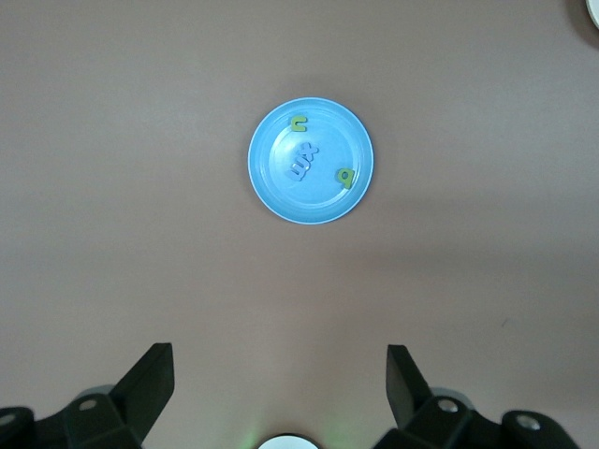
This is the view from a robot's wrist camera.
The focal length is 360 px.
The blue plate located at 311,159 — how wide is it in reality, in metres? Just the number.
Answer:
0.198
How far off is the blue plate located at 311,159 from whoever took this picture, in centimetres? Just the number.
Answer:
59.2
